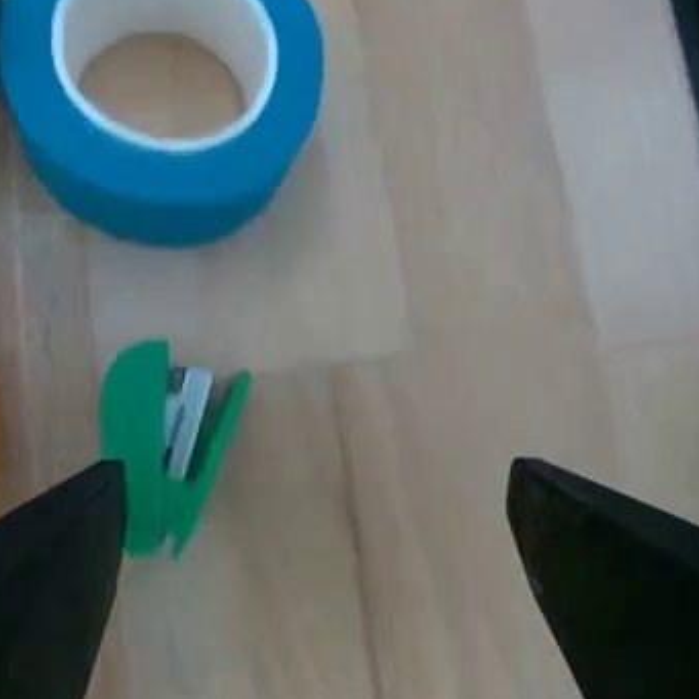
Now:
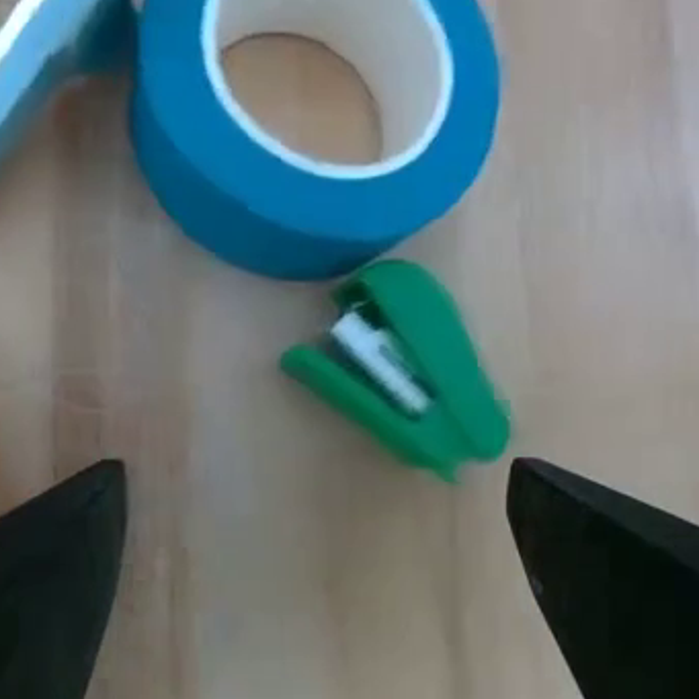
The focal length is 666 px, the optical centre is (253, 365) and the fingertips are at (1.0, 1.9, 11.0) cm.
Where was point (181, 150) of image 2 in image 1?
[45, 149]
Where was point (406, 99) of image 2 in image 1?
[250, 73]
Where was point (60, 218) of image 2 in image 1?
out of view
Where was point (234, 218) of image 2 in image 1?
[107, 200]
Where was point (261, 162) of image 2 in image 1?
[114, 150]
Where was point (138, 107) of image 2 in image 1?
[14, 116]
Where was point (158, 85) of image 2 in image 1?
[18, 97]
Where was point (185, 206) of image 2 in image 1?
[68, 195]
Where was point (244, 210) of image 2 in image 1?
[110, 192]
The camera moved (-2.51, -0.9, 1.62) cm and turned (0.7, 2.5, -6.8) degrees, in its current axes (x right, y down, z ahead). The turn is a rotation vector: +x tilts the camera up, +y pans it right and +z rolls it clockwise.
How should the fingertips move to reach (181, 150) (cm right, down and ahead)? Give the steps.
In image 1: (45, 149)
Lens distortion: small
Without the rotation = (45, 149) rotated by (-0.7, -2.5, 6.8) degrees = (41, 130)
Shift in x = 41 − 181 = -140 px
Pixels from centre = 41 − 253 = -212 px
Depth = (focal length × move right − pixels from centre × move ahead) / shift = (666 × (-2.51) − (-212) × 1.62) / (-140) = (-1671.66 − (-343.44)) / (-140) = -1328.22 / (-140) = 9.5 cm
Right of the camera = (x − centre x) × depth / focal length = (181 − 253) × 9.5 / 666 = -1.0 cm
Down from the camera = (y − centre y) × depth / focal length = (150 − 365) × 9.5 / 666 = -3.1 cm
Offset = (right, down, depth) − fingertips = (-1.0, -3.1, 9.5) − (1.0, 1.9, 11.0) = (-2.0, -5.0, -1.5) cm
Between the fingers? no
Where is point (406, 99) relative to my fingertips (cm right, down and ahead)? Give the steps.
In image 1: (250, 73)
Lens distortion: small
Without the rotation = (250, 73) rotated by (-0.7, -2.5, 6.8) degrees = (255, 83)
Shift in x = 255 − 406 = -151 px
Pixels from centre = 255 − 253 = 2 px
Depth = (focal length × move right − pixels from centre × move ahead) / shift = (666 × (-2.51) − 2 × 1.62) / (-151) = (-1671.66 − 3.24) / (-151) = -1674.9 / (-151) = 11.1 cm
Right of the camera = (x − centre x) × depth / focal length = (406 − 253) × 11.1 / 666 = 2.5 cm
Down from the camera = (y − centre y) × depth / focal length = (99 − 365) × 11.1 / 666 = -4.4 cm
Offset = (right, down, depth) − fingertips = (2.5, -4.4, 11.1) − (1.0, 1.9, 11.0) = (1.5, -6.3, 0.1) cm
Between the fingers? no
